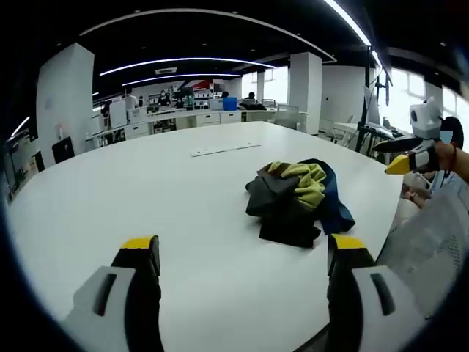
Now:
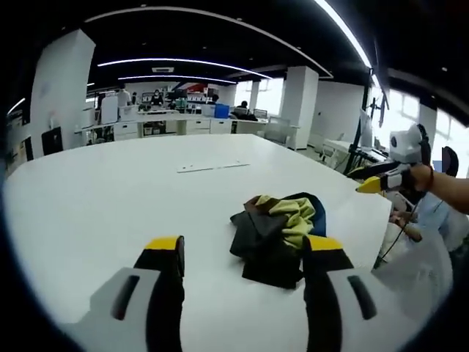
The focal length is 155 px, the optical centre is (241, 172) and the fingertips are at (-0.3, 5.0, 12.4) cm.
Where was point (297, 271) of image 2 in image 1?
[313, 228]
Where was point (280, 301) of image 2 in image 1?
[297, 260]
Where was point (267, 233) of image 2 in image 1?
[280, 190]
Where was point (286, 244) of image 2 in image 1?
[300, 202]
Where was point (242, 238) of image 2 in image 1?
[258, 197]
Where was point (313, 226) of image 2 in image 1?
[325, 188]
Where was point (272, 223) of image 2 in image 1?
[284, 184]
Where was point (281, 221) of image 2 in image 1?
[293, 182]
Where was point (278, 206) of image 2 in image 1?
[289, 169]
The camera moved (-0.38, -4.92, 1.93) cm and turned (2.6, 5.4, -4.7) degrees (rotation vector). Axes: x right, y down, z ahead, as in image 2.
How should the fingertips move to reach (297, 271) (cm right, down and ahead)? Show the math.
In image 1: (313, 228)
Lens distortion: too large to triangulate
Depth ≈ 20.0 cm
Right of the camera ≈ 9.0 cm
Down from the camera ≈ 15.9 cm
Offset = (right, down, depth) - fingertips = (9.0, 15.9, 20.0) - (-0.3, 5.0, 12.4) = (9.3, 10.9, 7.6) cm
Between the fingers? no
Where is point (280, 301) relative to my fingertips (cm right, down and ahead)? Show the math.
In image 1: (297, 260)
Lens distortion: too large to triangulate
Depth ≈ 16.0 cm
Right of the camera ≈ 5.5 cm
Down from the camera ≈ 18.4 cm
Offset = (right, down, depth) - fingertips = (5.5, 18.4, 16.0) - (-0.3, 5.0, 12.4) = (5.8, 13.4, 3.6) cm
Between the fingers? no
